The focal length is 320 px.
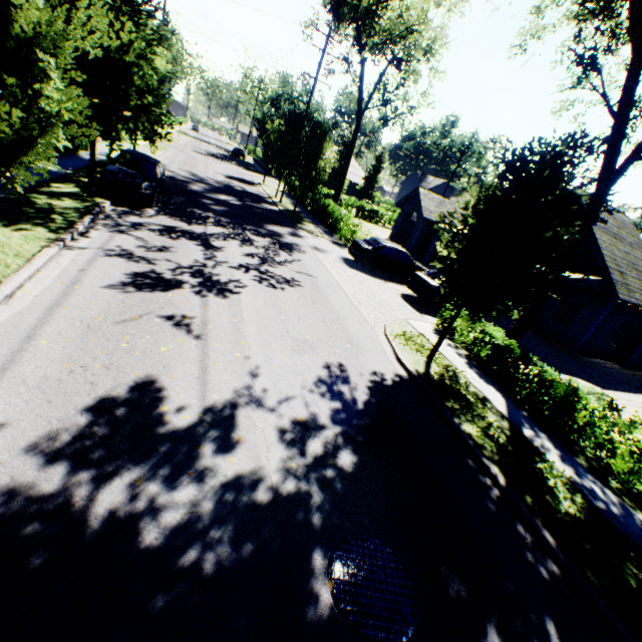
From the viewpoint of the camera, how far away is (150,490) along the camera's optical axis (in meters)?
3.83

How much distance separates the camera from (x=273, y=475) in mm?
4566

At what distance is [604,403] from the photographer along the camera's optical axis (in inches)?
328

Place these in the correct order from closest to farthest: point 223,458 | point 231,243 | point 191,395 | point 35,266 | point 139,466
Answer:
point 139,466 < point 223,458 < point 191,395 < point 35,266 < point 231,243

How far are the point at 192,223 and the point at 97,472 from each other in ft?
39.2

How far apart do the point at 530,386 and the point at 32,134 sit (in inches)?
488

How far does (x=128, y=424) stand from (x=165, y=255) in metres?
6.78

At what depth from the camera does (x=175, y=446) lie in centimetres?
442

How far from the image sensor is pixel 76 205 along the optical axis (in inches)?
419

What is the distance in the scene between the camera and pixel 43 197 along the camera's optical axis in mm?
10242

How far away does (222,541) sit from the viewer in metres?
3.62

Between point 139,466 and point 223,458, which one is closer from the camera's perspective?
point 139,466

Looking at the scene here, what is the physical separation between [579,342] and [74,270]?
21754mm

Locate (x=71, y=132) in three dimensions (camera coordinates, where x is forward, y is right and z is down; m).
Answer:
(5.46, -4.24, -3.20)

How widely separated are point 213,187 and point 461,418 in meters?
22.4

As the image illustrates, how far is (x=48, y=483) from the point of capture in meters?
3.52

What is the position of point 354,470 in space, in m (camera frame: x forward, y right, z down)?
(5.17, 0.54, 2.41)

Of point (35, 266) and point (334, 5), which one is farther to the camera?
point (334, 5)

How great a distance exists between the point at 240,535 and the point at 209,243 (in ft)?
34.9

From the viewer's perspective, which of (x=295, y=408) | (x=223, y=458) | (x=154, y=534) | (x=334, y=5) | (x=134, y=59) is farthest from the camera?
(x=334, y=5)

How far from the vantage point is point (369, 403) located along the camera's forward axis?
272 inches

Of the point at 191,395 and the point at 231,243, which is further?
the point at 231,243

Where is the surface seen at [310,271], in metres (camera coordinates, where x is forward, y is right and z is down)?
(13.61, -0.45, -2.11)
